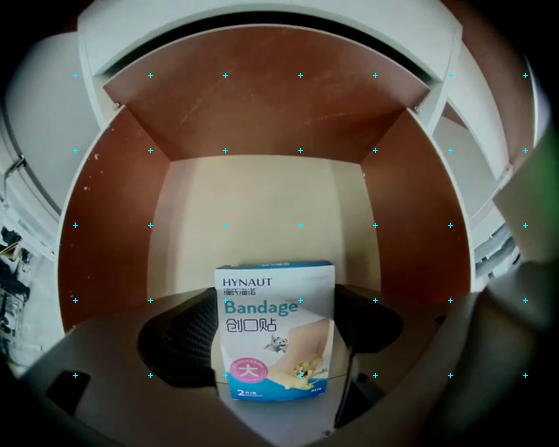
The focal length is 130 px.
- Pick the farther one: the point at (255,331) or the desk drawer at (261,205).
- the desk drawer at (261,205)
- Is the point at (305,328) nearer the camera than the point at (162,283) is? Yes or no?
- yes
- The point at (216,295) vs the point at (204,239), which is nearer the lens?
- the point at (216,295)
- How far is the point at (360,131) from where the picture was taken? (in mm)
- about 104 millimetres
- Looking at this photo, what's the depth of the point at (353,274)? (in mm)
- about 118 millimetres
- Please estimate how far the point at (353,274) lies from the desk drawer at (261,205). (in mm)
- about 116 millimetres
